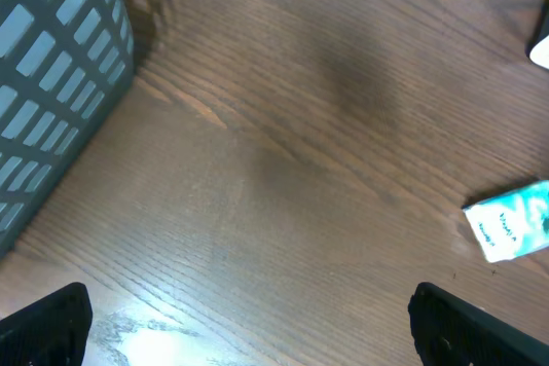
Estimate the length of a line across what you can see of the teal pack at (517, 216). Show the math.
Physical size ≈ 5.6 cm
Edge pixels: (508, 192), (531, 252)
Apparent size = √((531 − 508)² + (252 − 192)²) = 64 px
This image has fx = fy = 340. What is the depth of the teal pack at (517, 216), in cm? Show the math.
Depth = focal length × physical size ÷ apparent size = 340 × 5.6 ÷ 64 = 29.7 cm
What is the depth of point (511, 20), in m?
0.351
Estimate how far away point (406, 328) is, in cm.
30.7
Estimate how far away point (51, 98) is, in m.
0.216
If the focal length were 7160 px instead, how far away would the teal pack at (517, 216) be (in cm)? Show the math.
Depth = focal length × physical size ÷ apparent size = 7160 × 5.6 ÷ 64 = 626.5 cm
